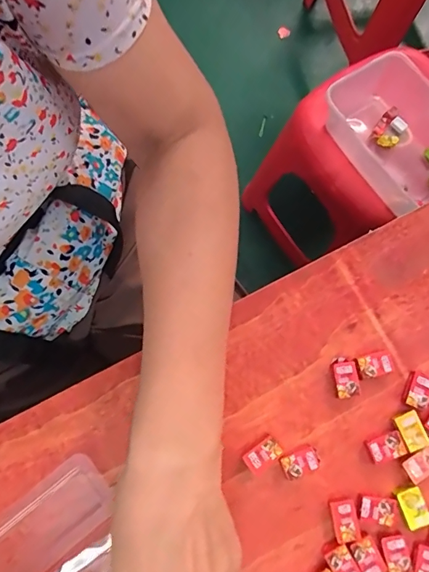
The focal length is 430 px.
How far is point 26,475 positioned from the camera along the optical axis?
300 millimetres

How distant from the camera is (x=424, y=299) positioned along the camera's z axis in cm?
33.4

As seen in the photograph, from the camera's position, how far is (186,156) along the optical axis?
26.9 cm

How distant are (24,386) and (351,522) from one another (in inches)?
11.83

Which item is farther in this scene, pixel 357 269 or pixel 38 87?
pixel 357 269

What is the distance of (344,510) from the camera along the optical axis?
0.968 feet

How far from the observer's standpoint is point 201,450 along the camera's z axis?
0.229 m

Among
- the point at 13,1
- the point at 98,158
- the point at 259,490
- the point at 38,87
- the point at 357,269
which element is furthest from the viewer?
the point at 98,158

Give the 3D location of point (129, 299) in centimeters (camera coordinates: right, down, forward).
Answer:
(-7.9, 1.2, 40.0)

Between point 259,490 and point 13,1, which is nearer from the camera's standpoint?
point 13,1

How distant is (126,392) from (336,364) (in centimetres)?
15.5

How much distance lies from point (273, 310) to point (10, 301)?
0.207m

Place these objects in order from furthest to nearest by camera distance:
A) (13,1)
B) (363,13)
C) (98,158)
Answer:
(363,13) > (98,158) > (13,1)

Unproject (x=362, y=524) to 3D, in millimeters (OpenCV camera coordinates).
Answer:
(101, 163, 295)

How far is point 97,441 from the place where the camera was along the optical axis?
0.308 metres

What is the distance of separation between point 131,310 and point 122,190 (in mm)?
114

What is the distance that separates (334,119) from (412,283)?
0.401 m

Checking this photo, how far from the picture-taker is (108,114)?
10.64 inches

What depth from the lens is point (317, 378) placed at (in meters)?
0.320

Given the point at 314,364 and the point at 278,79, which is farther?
the point at 278,79

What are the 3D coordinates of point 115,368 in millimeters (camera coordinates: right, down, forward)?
(-73, 61, 319)

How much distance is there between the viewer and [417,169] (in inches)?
26.74

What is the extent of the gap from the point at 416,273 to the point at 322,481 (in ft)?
0.563
